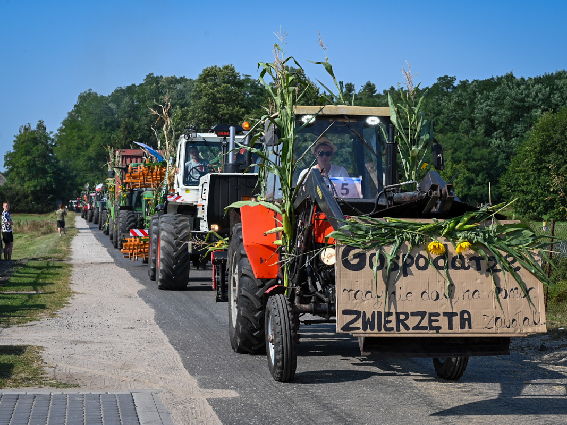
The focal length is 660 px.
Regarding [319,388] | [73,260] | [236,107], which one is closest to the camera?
[319,388]

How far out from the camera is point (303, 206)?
20.1 feet

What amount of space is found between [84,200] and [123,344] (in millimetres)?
47457

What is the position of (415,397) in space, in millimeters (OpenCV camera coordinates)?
(1174, 1643, 5820)

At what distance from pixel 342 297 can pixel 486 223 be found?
133 centimetres

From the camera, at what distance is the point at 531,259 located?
5.13m

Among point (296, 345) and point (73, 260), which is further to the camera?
point (73, 260)

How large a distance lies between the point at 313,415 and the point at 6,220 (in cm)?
1683

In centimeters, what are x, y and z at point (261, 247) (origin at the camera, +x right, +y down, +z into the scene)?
(-22, 35, 658)

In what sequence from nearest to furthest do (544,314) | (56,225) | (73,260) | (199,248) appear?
(544,314) < (199,248) < (73,260) < (56,225)

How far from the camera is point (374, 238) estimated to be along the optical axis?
5.11 m

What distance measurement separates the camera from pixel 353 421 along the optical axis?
201 inches

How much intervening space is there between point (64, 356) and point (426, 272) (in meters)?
4.36

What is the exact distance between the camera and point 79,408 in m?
5.30

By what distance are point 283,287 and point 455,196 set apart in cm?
199

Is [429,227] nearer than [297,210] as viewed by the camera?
Yes

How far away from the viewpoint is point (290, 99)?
21.2 ft

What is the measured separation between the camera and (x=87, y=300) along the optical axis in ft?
39.1

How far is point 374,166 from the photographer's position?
273 inches

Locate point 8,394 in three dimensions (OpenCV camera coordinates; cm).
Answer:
(-233, 155, 560)

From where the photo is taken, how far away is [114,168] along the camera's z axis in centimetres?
2658

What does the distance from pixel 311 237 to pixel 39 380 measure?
288 centimetres
